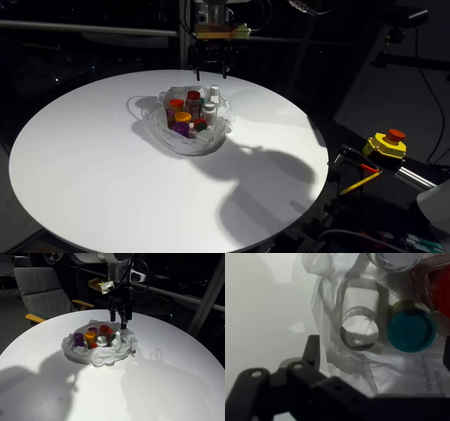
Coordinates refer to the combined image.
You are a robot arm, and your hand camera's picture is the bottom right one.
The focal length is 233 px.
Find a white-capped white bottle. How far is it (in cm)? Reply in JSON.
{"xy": [360, 329], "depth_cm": 20.6}
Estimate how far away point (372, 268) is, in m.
0.279
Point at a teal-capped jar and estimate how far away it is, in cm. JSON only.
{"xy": [411, 330], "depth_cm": 25.5}
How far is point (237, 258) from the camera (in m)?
0.299
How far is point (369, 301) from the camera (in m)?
0.228
